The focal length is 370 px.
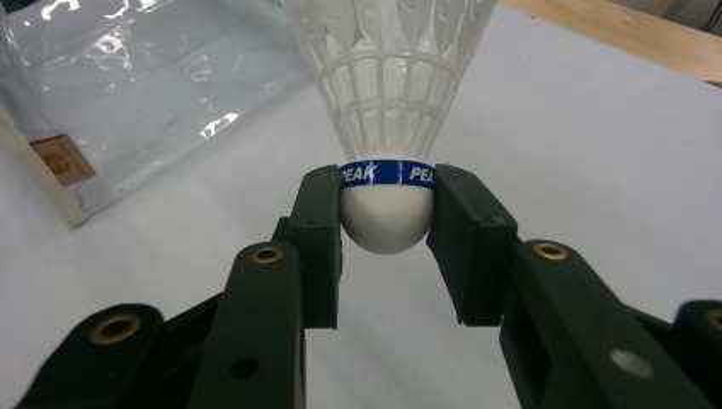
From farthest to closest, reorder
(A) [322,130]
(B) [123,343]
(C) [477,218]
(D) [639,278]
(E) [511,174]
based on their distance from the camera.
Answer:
(A) [322,130] → (E) [511,174] → (D) [639,278] → (C) [477,218] → (B) [123,343]

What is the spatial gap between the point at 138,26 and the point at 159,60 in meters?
0.06

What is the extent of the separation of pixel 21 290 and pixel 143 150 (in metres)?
0.11

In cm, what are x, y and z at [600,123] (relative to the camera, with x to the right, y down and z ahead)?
(16.2, -5.4, 24.8)

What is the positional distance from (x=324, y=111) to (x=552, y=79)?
0.17m

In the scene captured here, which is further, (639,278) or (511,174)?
(511,174)

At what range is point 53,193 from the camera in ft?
0.69

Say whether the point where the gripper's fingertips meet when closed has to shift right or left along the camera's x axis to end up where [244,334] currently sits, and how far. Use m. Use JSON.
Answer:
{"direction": "left", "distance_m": 0.026}

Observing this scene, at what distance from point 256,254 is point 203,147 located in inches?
8.38

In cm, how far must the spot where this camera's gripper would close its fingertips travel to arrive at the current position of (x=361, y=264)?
9.7

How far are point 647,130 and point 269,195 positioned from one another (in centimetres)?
25.1

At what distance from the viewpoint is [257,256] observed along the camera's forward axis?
2.87 inches

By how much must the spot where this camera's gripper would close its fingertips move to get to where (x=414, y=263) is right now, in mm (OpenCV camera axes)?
(21, 26, 92)

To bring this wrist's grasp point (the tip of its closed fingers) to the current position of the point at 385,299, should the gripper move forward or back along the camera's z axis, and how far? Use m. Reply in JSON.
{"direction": "forward", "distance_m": 0.082}

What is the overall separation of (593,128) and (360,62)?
214 millimetres

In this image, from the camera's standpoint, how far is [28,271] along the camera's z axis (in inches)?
8.52

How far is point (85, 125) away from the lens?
11.06 inches

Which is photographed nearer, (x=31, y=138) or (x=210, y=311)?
(x=210, y=311)

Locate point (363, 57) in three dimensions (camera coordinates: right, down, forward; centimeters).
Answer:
(0.1, -4.0, 10.0)

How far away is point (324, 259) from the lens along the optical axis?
0.08m

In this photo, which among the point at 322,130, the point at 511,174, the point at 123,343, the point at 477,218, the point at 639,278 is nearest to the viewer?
the point at 123,343

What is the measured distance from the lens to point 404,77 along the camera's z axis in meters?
0.10

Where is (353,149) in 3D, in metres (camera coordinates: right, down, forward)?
(-0.002, -0.016, 0.108)

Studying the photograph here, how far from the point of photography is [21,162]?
0.19 m

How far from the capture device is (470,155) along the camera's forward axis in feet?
0.79

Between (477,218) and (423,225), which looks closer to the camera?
(477,218)

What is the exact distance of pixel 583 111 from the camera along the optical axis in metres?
0.26
